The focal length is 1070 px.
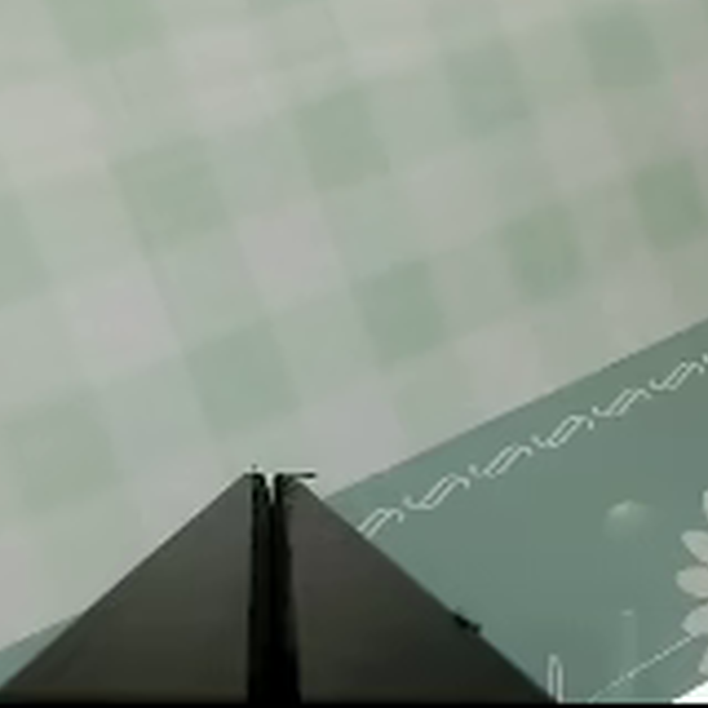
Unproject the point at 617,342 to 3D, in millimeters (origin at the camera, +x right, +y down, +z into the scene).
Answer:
(122, -5, 502)

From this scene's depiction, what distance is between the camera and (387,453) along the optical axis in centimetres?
44.9

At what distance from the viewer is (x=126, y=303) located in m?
0.407

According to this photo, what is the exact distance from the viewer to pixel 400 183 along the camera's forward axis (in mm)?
461

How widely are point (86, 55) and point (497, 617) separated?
0.949 ft

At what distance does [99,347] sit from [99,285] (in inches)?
0.94

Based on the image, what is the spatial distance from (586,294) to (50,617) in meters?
0.275

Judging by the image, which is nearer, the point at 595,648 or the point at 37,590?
the point at 37,590

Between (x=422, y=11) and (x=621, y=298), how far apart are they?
0.528ft

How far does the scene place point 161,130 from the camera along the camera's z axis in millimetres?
418

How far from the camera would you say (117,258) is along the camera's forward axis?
16.03 inches

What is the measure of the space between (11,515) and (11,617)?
3.7cm

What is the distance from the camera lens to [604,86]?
0.510m

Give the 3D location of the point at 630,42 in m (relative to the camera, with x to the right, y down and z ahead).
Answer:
(0.132, -0.150, 0.518)

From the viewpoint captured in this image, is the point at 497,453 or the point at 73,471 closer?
the point at 73,471

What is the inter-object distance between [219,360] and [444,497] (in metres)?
0.115

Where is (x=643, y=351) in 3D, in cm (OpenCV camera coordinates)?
(13.5, -0.1, 50.8)

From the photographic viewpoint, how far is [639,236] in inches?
20.16

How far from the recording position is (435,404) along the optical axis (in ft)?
1.510

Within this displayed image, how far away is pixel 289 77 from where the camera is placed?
0.442m
